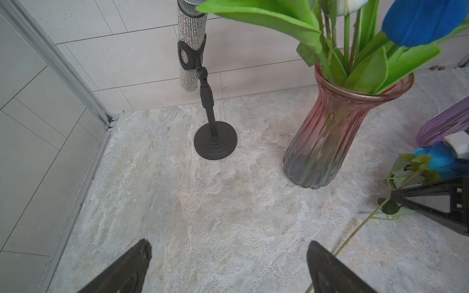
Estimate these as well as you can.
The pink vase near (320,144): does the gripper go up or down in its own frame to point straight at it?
Move the gripper down.

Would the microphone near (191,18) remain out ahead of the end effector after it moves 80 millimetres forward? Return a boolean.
true

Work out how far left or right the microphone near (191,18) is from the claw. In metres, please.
Roughly 0.048 metres left for the microphone near (191,18).

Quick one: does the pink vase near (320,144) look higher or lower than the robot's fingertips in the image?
The pink vase near (320,144) is higher in the image.

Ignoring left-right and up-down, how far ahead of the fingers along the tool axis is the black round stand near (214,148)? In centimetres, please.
About 30.2 centimetres.

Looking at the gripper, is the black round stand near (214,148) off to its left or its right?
Left, as far as I can tell.

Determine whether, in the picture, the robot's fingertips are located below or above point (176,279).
The robot's fingertips appear above point (176,279) in the picture.

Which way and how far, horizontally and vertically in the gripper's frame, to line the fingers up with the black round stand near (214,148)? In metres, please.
Shift 0.036 metres left and 0.086 metres down.

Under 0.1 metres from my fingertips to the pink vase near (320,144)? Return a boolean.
false

